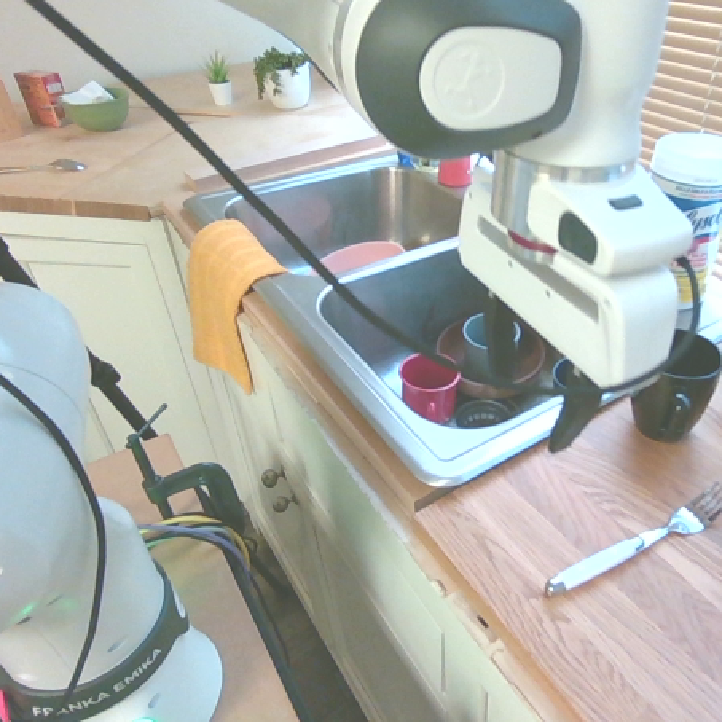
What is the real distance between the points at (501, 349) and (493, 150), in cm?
21.7
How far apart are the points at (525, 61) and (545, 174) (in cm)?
7.7
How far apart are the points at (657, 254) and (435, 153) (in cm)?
12.9
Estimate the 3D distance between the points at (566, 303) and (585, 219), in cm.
6.9
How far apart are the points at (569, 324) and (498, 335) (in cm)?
10.9
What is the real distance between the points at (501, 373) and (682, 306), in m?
0.190
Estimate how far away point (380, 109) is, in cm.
29.2
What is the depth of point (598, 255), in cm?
33.4
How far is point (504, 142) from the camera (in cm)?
30.6
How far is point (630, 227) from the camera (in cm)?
33.8
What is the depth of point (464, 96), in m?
0.286
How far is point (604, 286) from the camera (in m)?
0.344
